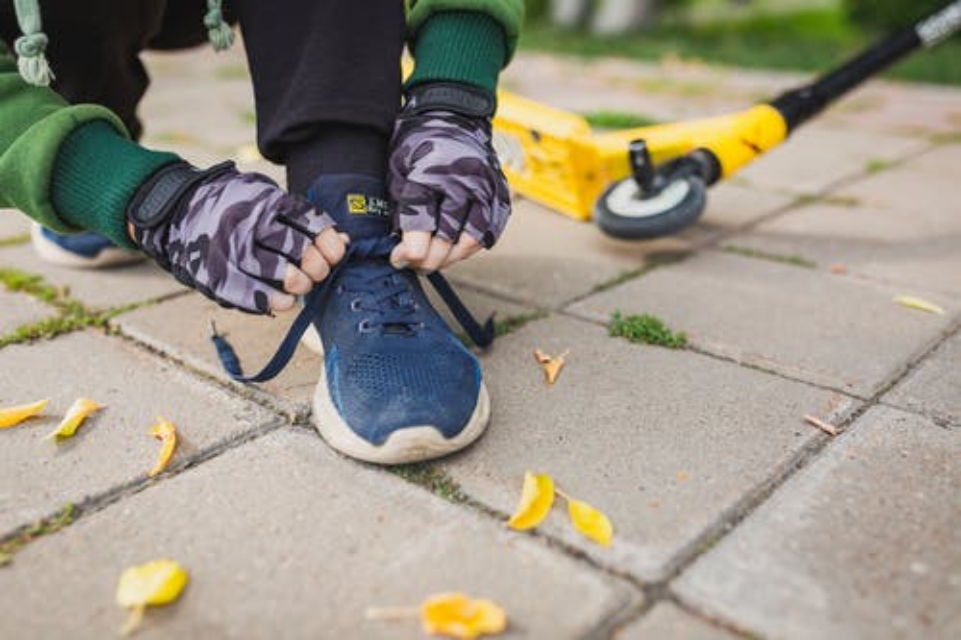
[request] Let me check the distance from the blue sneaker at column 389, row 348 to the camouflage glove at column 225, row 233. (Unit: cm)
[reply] 12.5 cm
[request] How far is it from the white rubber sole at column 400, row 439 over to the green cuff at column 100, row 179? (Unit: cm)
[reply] 25.2 cm
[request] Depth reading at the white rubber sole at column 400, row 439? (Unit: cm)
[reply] 82.6 cm
